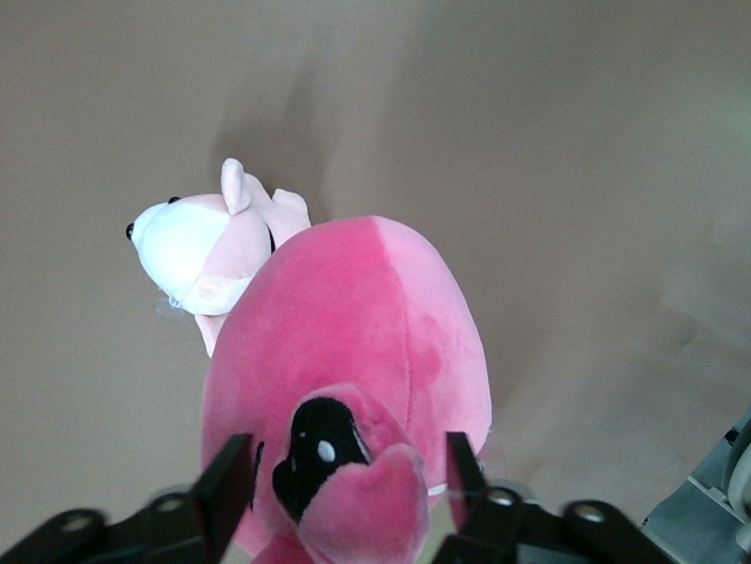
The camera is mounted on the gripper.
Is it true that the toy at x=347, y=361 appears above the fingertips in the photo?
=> yes
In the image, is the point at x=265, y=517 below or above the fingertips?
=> below
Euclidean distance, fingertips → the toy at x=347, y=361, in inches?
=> around 1.3 in
